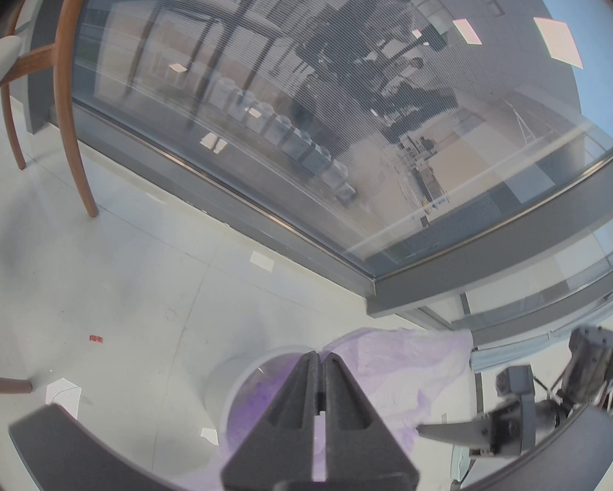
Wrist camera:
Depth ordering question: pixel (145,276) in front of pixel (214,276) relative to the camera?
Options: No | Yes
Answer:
Yes
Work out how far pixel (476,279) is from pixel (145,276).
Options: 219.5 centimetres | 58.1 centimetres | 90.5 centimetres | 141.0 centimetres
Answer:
90.5 centimetres
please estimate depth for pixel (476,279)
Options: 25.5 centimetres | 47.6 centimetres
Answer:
47.6 centimetres
